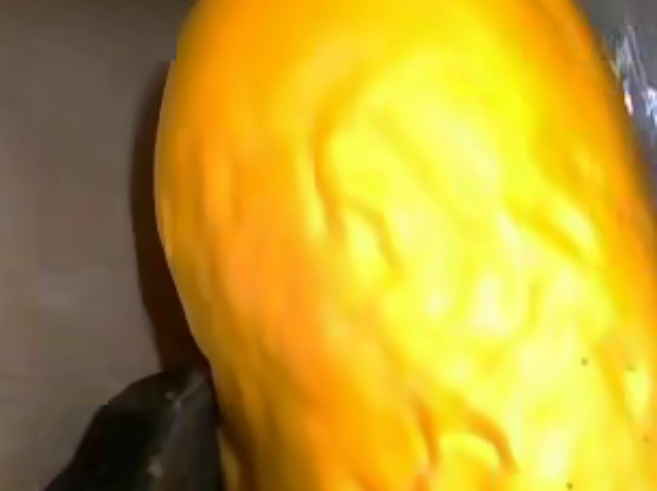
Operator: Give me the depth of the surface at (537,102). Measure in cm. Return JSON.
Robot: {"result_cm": 8}
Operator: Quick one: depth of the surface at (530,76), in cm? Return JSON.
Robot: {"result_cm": 8}
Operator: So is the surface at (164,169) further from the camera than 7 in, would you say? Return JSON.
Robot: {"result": false}
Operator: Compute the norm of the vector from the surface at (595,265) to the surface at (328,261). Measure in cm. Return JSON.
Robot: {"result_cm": 2}
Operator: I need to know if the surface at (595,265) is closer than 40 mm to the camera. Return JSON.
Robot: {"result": false}
